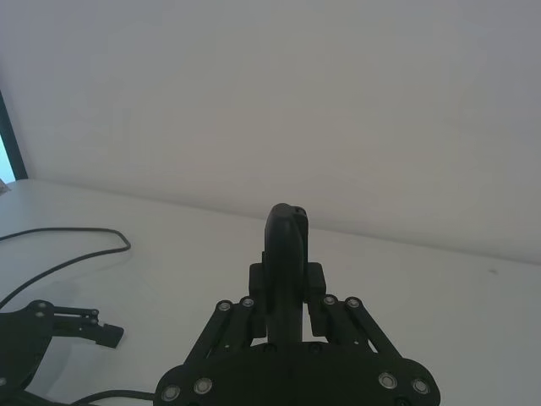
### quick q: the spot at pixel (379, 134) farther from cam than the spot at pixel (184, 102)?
No

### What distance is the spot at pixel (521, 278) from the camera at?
~42.3 cm

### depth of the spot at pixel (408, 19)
~39.2 cm

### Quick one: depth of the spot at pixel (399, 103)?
~43.4 cm

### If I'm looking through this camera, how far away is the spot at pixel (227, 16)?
~45.2 cm

